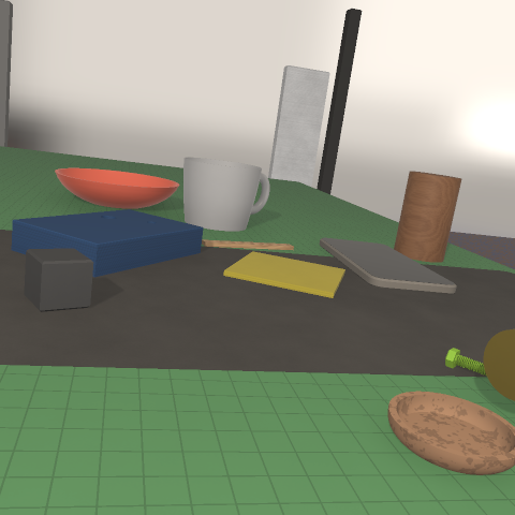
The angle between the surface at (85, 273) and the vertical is 0 deg.
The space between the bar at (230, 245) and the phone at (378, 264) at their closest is 4 cm.
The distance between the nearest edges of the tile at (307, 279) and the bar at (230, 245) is 3 cm.
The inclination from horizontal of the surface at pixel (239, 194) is 83 deg.
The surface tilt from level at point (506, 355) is 90 deg.
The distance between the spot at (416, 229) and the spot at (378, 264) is 11 cm.
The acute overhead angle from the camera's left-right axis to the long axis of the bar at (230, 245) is 24 deg.
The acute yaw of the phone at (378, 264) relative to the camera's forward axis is 12 deg.
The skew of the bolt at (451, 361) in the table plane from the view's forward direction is 53 deg.
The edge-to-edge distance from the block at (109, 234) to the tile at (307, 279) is 4 cm.
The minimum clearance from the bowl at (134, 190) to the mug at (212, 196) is 2 cm.
